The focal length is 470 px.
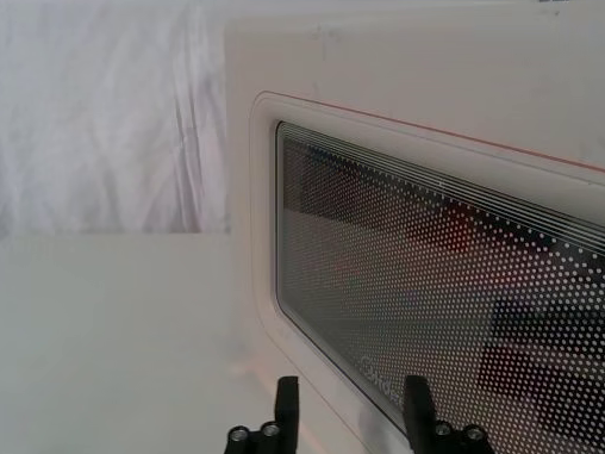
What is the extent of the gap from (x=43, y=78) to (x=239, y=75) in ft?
1.476

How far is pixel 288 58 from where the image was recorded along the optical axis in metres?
0.246

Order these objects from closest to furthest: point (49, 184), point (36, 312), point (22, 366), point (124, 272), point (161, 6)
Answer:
point (22, 366), point (36, 312), point (124, 272), point (161, 6), point (49, 184)

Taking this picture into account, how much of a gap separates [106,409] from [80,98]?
0.446 metres

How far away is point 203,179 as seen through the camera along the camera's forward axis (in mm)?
677

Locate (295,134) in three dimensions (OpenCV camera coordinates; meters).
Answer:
(-0.003, -0.051, 0.258)

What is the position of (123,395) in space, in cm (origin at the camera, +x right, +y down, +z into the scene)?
(-13.3, 12.6, 35.5)

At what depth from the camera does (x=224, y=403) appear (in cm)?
34.4

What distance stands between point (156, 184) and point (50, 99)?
17.0 cm

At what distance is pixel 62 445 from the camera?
0.313 meters

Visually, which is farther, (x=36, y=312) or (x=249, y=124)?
(x=36, y=312)

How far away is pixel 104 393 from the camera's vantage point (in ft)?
1.171

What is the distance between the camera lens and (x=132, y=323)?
440mm

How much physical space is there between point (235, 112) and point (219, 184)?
372 mm

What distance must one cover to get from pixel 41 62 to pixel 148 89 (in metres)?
0.135

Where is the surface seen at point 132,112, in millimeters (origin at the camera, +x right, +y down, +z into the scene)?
(-226, -153, 643)

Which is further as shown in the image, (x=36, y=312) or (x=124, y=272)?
(x=124, y=272)

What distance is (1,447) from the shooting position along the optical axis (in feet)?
1.022

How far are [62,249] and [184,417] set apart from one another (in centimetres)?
34.3

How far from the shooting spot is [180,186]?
68.0cm

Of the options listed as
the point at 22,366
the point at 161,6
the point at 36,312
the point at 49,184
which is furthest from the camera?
the point at 49,184

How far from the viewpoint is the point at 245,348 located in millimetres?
391

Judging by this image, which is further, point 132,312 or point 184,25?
point 184,25
